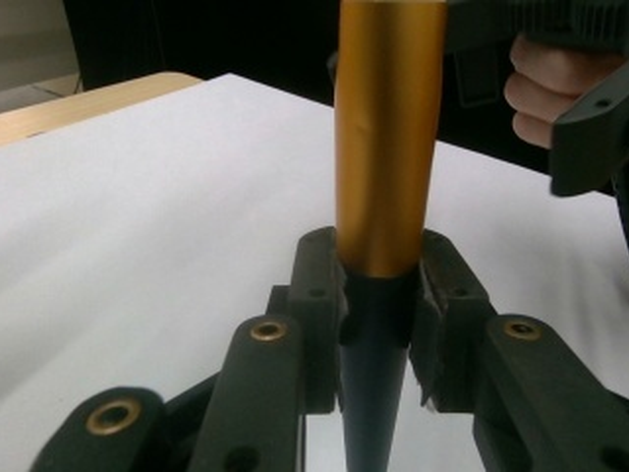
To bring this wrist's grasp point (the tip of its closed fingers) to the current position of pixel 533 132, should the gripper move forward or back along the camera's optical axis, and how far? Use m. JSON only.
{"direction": "forward", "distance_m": 0.081}

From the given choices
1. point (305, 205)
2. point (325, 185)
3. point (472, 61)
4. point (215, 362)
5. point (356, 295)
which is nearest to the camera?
point (356, 295)

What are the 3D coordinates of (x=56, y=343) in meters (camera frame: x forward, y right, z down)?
(0.213, -0.127, 0.053)

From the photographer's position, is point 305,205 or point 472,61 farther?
point 305,205

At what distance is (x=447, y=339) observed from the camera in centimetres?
7.1

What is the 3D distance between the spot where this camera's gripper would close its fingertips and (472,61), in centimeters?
11.6

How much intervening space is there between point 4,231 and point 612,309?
41.0cm

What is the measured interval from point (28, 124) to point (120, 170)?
16.0 centimetres

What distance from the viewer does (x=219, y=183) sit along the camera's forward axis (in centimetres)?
35.4

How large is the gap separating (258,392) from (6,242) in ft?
0.90

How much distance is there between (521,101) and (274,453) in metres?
0.19

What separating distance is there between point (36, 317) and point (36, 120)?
0.971 feet

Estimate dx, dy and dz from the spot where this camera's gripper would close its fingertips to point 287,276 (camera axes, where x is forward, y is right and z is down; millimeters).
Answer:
(163, -31, 18)

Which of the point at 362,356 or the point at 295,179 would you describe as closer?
the point at 362,356

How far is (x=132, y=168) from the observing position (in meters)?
0.35

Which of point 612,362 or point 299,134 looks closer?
point 612,362

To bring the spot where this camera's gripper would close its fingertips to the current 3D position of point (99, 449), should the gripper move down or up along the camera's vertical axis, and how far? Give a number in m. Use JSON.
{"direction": "down", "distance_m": 0.018}

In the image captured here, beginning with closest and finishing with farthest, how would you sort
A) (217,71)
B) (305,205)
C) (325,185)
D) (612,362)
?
(612,362) < (305,205) < (325,185) < (217,71)

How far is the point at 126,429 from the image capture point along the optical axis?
5.4 centimetres

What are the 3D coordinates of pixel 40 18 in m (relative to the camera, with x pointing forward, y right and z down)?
(1.432, -0.903, -0.717)

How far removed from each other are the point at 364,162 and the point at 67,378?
0.19 meters

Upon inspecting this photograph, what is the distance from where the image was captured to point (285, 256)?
11.49 inches

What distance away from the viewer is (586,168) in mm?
97

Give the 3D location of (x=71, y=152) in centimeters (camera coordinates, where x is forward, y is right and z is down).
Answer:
(35.9, -20.0, -6.9)

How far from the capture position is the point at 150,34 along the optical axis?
1.28m

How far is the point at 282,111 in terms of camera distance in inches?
19.60

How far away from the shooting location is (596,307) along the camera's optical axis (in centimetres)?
29.3
